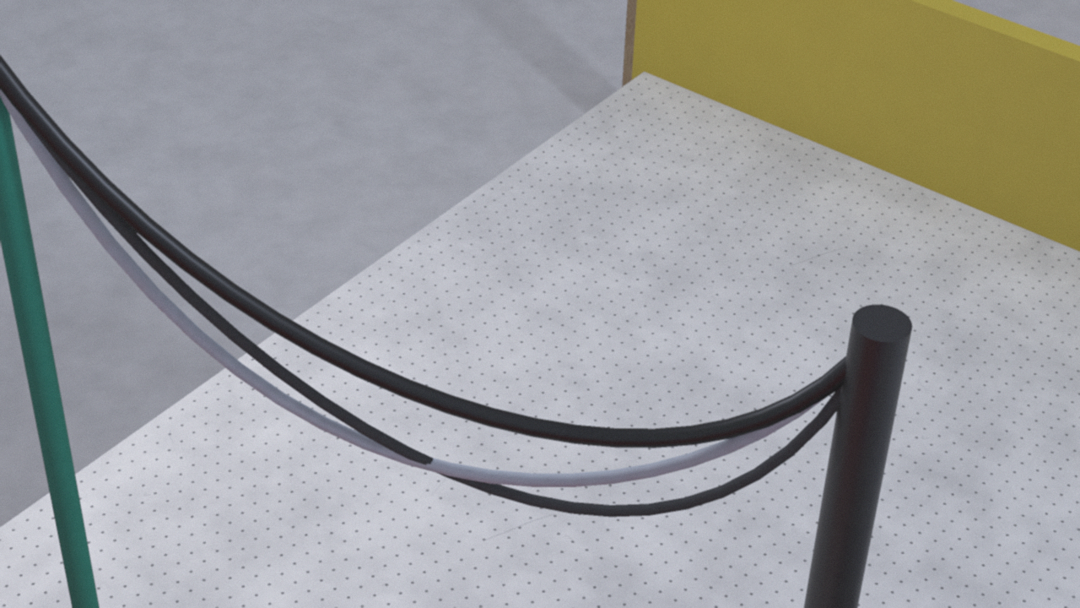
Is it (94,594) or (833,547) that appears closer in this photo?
(833,547)

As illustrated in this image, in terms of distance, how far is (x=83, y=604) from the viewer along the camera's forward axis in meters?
0.928

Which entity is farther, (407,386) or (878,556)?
(878,556)

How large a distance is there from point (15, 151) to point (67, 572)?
9.72 inches

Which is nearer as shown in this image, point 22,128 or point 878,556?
point 22,128

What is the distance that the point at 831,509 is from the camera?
2.628 feet

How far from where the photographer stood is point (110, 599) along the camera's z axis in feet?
3.537

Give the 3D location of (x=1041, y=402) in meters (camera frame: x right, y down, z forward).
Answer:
(0.334, 0.065, 1.235)

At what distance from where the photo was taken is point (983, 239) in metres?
1.376

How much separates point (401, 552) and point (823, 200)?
0.478 meters

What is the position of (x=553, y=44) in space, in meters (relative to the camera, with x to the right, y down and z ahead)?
(0.020, -0.401, 2.867)

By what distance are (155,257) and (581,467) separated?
44.9 cm

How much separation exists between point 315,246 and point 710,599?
1.438m

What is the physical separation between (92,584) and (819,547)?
0.364 m

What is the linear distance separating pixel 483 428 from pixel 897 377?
487 mm

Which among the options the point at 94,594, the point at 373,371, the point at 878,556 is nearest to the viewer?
the point at 373,371

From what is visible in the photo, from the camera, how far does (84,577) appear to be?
0.918 metres

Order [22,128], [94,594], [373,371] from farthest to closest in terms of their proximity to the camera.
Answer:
[94,594]
[373,371]
[22,128]

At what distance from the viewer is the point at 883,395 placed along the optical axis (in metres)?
0.755

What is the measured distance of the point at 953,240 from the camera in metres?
1.374

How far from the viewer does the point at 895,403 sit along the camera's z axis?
0.763m

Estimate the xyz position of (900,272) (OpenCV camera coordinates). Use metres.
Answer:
(0.261, -0.023, 1.342)

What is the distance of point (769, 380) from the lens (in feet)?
4.085
